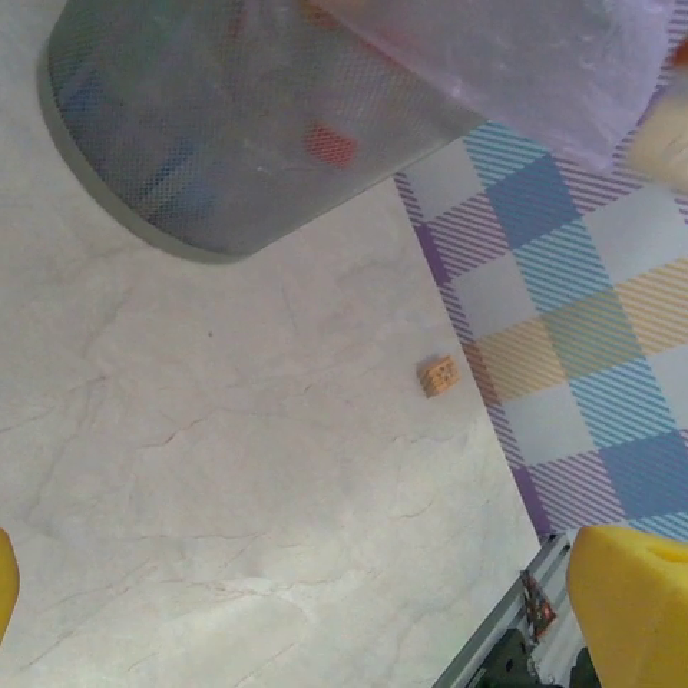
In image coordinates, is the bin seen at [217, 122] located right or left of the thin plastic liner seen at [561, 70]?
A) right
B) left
B

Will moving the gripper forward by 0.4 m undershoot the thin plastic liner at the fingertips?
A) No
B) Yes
A

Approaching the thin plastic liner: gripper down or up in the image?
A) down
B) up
B

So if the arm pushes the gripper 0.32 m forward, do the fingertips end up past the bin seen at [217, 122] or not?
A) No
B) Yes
B

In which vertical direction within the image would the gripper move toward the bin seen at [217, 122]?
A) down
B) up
B

